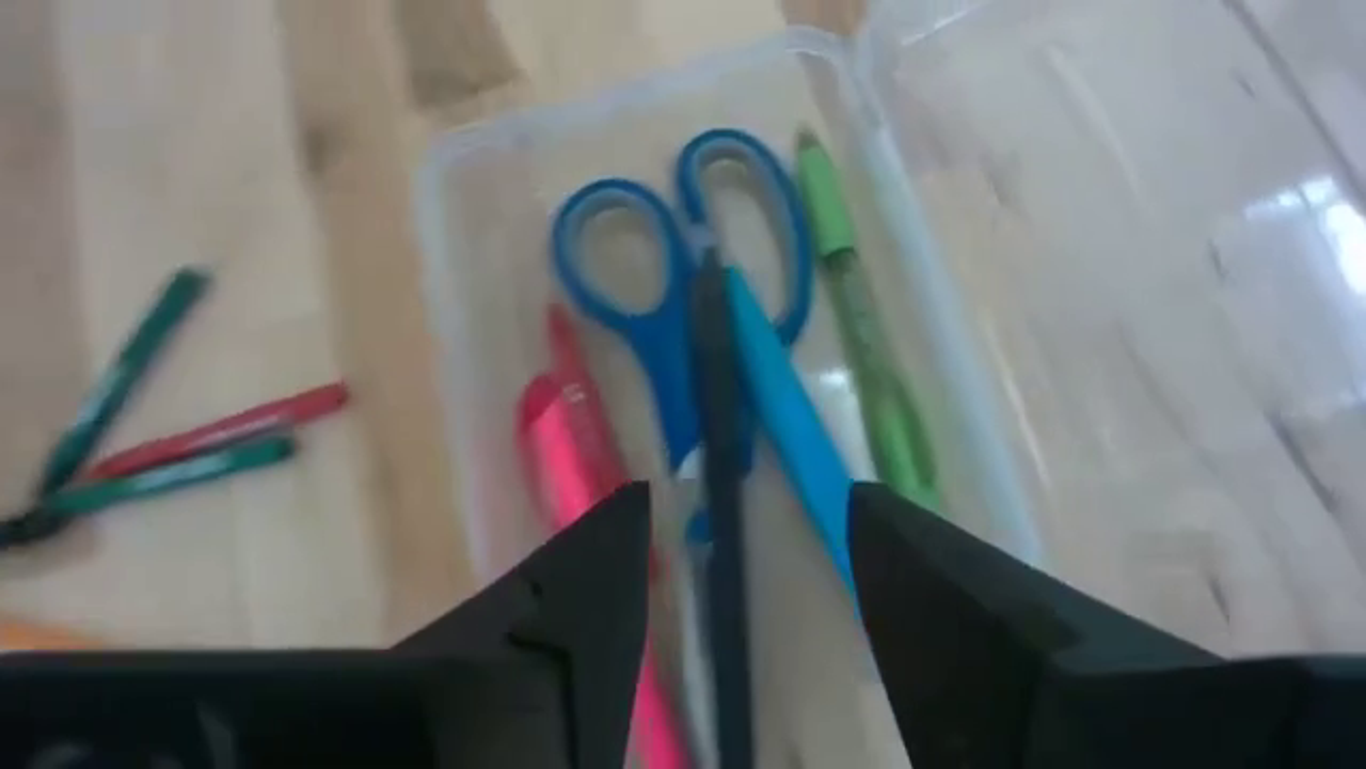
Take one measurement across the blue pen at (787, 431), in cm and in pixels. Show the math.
Physical size ≈ 1.5 cm
Edges: (769, 441), (819, 416)
Apparent size = √((819 − 769)² + (441 − 416)²) = 56 px
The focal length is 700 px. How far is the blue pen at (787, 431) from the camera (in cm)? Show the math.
Distance from the camera = focal length × physical size / apparent size = 700 × 1.5 / 56 = 18.8 cm
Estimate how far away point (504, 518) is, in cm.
20.5
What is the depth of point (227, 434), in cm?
22.0
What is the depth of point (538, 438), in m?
0.20
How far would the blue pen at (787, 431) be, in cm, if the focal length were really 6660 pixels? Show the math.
Distance from the camera = focal length × physical size / apparent size = 6660 × 1.5 / 56 = 178.4 cm
